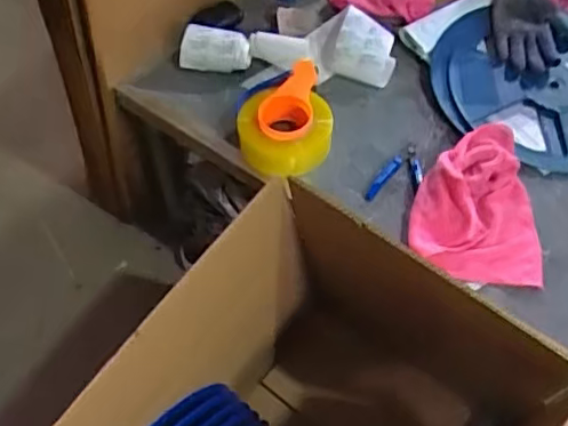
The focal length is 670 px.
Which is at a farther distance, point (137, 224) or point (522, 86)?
point (137, 224)

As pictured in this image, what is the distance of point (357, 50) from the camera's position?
3.270ft

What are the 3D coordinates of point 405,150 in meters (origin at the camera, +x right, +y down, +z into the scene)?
(0.174, -0.090, 0.965)

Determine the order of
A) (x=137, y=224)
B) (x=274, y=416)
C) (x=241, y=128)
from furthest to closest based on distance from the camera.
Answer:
(x=137, y=224) > (x=274, y=416) > (x=241, y=128)

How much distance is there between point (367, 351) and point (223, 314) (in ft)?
0.90

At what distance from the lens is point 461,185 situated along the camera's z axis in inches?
35.96

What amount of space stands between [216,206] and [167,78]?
23.6cm

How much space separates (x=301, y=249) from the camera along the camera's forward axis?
2.819 feet

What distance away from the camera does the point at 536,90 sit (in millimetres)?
1017

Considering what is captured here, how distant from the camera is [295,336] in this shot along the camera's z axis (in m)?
1.09

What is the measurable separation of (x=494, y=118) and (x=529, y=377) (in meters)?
0.42

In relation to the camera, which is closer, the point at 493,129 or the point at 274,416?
the point at 493,129

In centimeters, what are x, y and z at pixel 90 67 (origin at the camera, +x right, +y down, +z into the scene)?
(-34.5, -25.9, 119.2)

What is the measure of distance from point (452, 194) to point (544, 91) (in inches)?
10.01

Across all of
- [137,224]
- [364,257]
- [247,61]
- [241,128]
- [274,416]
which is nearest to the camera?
[364,257]

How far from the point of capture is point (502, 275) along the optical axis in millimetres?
858

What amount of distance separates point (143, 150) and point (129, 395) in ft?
1.34

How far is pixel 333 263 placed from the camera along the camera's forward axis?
2.880 feet

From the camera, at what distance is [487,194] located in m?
0.91

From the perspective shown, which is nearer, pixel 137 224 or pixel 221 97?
pixel 221 97

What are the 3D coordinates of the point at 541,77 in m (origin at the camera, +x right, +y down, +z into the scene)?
(0.393, -0.208, 1.028)

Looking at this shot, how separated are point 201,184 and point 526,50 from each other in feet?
1.83

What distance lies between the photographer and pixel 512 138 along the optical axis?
0.96 meters
